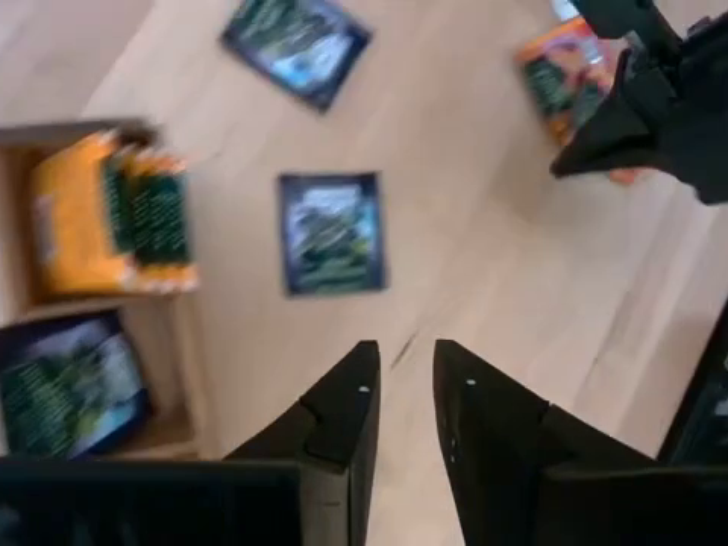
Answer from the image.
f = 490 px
- How far away from the viewer does the red-orange sachet at (x=558, y=76) sit? (Unit: m)
- Roughly 0.355 metres.
- Depth of the spot at (x=519, y=284) minus depth of the box at (x=108, y=214)? (Unit: m)
- Roughly 0.147 metres.
- Depth to the spot at (x=502, y=41), please. (Unit: m)
- 0.347 metres or so.
- If you stretched a string from the red-orange sachet at (x=558, y=76) straight to the box at (x=108, y=214), how long would it be? (Unit: m)
- About 0.312 metres apart.
- Would you say the spot at (x=166, y=70) is behind the spot at (x=713, y=78), depth-wise, from the camera's view? (yes/no)
- yes
- Where along the depth axis is the spot at (x=534, y=31), counting from the camera? (Unit: m)
- It's about 0.355 metres away.
